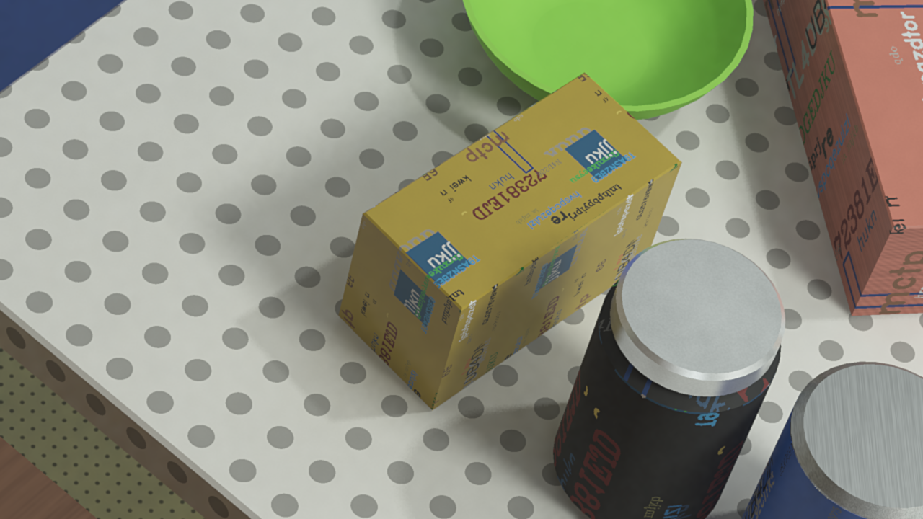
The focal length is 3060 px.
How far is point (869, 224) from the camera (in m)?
1.33
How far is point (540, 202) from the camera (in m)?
1.27
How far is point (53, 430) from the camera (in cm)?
207.7
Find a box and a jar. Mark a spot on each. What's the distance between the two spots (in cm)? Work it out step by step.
Box: at (505, 238), depth: about 125.2 cm
Jar: at (670, 383), depth: about 117.8 cm
Gap across the image: about 8.4 cm
Depth gap = 125.2 - 117.8 = 7.4 cm
Straight-line distance = sqrt(gap across the image^2 + depth gap^2) = sqrt(8.4^2 + 7.4^2) = 11.2 cm
